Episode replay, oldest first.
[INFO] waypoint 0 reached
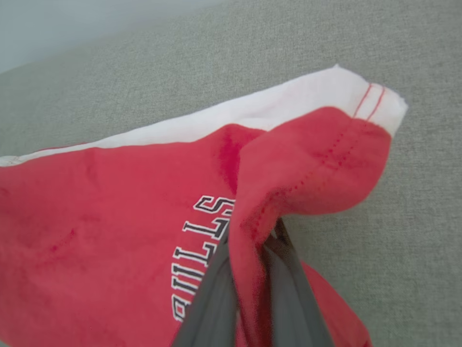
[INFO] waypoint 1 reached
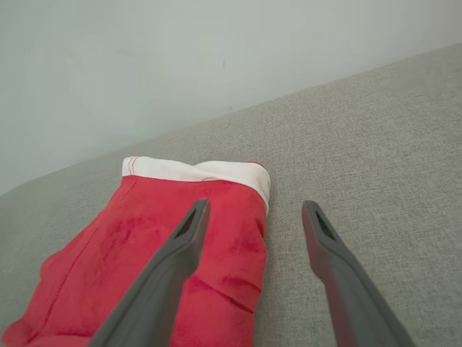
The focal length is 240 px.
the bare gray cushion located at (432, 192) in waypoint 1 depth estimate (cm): 14.5
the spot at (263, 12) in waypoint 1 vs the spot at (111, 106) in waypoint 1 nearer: spot at (263, 12) in waypoint 1
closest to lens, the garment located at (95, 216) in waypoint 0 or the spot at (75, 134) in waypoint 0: garment located at (95, 216) in waypoint 0
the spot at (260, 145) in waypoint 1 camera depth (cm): 25.6
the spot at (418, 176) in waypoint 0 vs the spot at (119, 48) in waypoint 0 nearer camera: spot at (418, 176) in waypoint 0
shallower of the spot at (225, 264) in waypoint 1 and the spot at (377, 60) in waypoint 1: spot at (225, 264) in waypoint 1
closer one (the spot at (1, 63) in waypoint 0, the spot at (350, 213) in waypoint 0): spot at (350, 213) in waypoint 0
